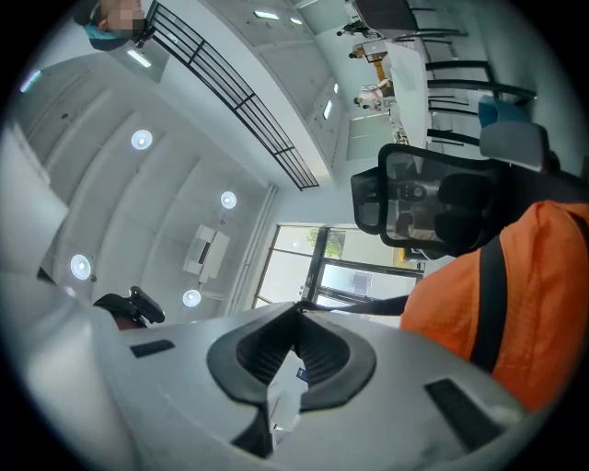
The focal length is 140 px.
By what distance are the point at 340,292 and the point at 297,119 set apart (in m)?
3.89

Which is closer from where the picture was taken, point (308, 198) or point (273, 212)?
point (308, 198)

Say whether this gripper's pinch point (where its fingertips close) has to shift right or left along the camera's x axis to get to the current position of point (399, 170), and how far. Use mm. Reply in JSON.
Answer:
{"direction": "right", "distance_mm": 461}

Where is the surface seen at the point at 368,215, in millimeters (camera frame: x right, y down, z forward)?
(395, -88, 690)

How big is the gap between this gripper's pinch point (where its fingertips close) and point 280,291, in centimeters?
430.9

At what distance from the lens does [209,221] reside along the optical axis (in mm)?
4421

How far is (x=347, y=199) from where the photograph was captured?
144.67 inches

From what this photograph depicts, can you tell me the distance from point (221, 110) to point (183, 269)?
13.674 ft

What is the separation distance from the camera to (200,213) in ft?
13.67

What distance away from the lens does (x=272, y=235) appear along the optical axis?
495.0cm

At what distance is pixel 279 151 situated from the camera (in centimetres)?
339.7

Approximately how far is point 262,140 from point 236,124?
0.77m

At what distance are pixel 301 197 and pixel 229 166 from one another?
2.77m

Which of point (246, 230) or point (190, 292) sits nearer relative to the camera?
point (190, 292)

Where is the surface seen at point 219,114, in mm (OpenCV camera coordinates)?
(-1834, -2876, 2538)

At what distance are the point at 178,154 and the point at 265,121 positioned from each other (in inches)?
123.61

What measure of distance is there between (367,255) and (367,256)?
0.074ft

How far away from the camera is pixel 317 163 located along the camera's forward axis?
3.25 metres

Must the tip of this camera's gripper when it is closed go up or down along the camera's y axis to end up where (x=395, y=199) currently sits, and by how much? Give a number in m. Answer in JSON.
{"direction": "up", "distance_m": 0.210}

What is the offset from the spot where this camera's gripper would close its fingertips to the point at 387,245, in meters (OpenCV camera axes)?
(0.545, 0.022, 0.607)

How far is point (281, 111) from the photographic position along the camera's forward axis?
219.1 cm

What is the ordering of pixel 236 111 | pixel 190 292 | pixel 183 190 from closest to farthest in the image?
pixel 236 111, pixel 190 292, pixel 183 190

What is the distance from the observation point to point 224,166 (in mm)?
4432

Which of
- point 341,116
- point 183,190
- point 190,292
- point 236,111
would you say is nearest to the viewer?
point 236,111

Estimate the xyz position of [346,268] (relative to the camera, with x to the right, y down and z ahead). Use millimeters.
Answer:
(1291, 899, 3288)

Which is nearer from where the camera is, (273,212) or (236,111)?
(236,111)

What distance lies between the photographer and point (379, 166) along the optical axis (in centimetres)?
52.5
